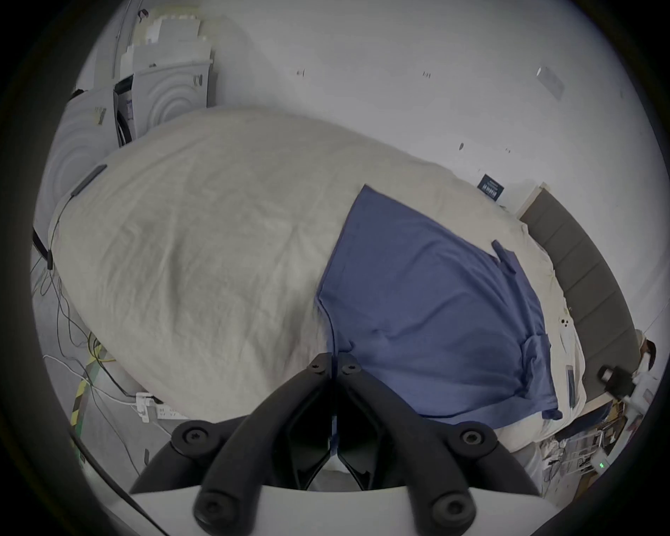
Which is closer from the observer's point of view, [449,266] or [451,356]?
[451,356]

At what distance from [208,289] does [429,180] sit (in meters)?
0.78

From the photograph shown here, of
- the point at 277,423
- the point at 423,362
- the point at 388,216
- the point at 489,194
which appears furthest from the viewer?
the point at 489,194

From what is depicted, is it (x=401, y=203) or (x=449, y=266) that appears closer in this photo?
(x=449, y=266)

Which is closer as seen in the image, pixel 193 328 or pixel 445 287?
pixel 193 328

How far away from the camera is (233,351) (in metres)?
0.18

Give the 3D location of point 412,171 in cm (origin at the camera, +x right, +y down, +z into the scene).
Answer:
(29.4, -36.7, 66.8)

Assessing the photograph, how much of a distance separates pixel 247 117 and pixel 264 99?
0.41 m

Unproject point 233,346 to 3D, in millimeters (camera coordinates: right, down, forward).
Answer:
(-111, 85, 188)

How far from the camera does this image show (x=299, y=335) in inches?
8.54

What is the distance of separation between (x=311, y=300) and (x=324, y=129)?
831 millimetres

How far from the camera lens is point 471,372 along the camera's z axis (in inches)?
9.13

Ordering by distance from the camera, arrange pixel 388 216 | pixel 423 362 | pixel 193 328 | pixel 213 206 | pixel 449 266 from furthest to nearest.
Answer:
pixel 388 216
pixel 449 266
pixel 213 206
pixel 423 362
pixel 193 328

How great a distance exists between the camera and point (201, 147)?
425 millimetres

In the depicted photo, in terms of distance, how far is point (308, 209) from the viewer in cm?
35.1

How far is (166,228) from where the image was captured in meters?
0.25

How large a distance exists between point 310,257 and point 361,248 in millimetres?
89

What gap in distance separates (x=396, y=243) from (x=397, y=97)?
95.8 cm

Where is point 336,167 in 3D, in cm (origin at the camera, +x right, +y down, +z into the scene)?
(0.5, -26.9, 49.1)

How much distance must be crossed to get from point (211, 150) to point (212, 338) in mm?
508

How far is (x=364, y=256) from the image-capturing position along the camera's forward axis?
316mm

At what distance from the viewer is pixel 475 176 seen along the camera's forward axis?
3.032 ft

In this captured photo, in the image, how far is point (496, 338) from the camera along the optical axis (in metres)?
0.28
